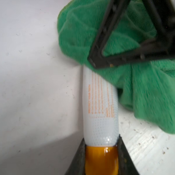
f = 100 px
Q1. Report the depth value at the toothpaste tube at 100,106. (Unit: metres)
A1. 0.088 m

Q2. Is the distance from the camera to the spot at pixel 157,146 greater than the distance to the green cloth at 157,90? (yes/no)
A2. yes

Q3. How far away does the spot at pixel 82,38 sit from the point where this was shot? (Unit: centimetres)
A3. 9.1 cm

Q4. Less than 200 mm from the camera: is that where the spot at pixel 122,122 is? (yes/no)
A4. yes

